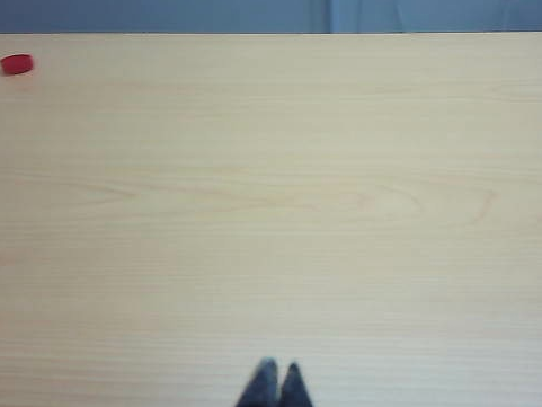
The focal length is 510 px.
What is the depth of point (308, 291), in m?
0.296
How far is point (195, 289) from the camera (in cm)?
29.9
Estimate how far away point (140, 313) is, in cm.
28.4
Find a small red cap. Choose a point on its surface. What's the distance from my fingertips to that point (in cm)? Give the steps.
Where the fingertips would meet: pixel (280, 382), depth ~ 9.5 cm
Small red cap: pixel (17, 63), depth ~ 57.7 cm
Ahead = object depth - fingertip depth = 57.7 - 9.5 = 48.2 cm
Right of the fingertips ~ -34.2 cm
Down from the fingertips ~ -16.5 cm
Total distance = sqrt(ahead**2 + right**2 + down**2) = sqrt(48.2**2 + (-34.2)**2 + (-16.5)**2) = 61.4 cm
